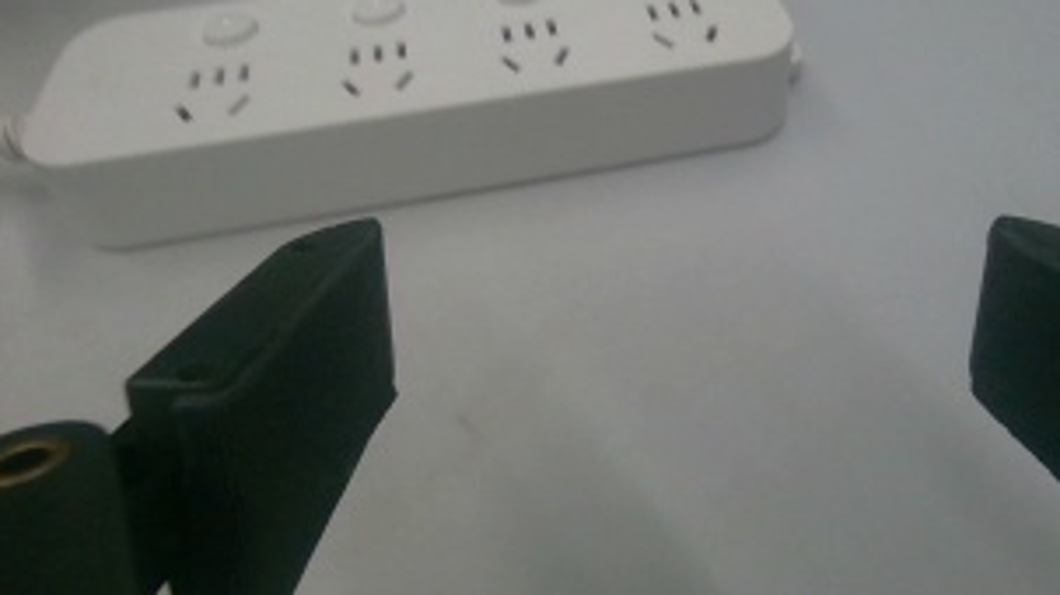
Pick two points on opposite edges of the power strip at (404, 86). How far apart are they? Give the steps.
True size: about 19.9 cm
Endpoints: (20, 148), (787, 26)
Size in pixels = sqrt((787 - 20)^2 + (148 - 26)^2) = 777 px
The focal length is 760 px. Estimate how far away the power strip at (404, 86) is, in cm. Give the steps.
Distance from the camera = focal length * true size / size in pixels = 760 * 19.9 / 777 = 19.5 cm
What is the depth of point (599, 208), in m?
0.21
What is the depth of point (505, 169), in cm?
21.0
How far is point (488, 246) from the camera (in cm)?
20.1
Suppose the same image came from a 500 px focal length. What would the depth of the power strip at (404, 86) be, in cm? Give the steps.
Distance from the camera = focal length * true size / size in pixels = 500 * 19.9 / 777 = 12.8 cm
